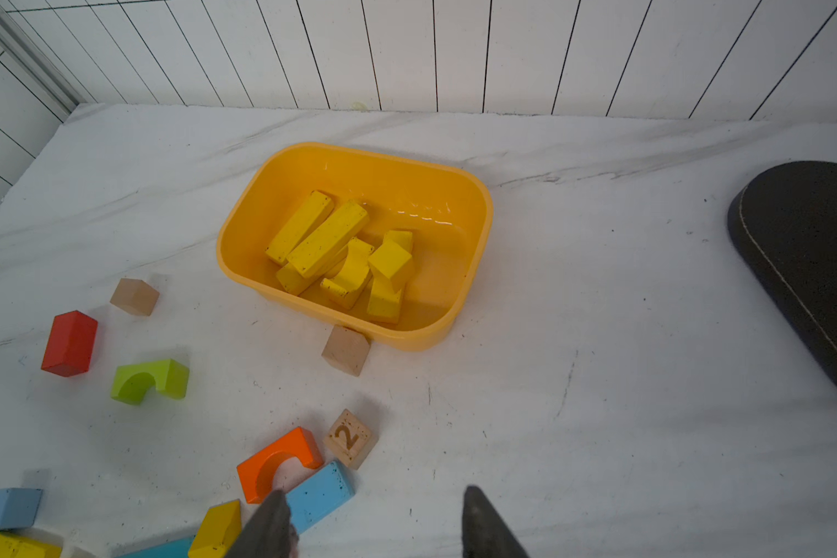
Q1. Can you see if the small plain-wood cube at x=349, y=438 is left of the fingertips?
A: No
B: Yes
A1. B: Yes

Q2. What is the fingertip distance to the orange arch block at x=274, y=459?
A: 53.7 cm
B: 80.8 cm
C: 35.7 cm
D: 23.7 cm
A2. D: 23.7 cm

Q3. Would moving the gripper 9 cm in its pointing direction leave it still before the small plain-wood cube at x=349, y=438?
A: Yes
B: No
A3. A: Yes

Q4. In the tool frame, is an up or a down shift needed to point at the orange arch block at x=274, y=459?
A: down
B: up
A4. A: down

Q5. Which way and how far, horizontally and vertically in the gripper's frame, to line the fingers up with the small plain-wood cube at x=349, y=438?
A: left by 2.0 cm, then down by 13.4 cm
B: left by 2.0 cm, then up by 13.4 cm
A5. A: left by 2.0 cm, then down by 13.4 cm

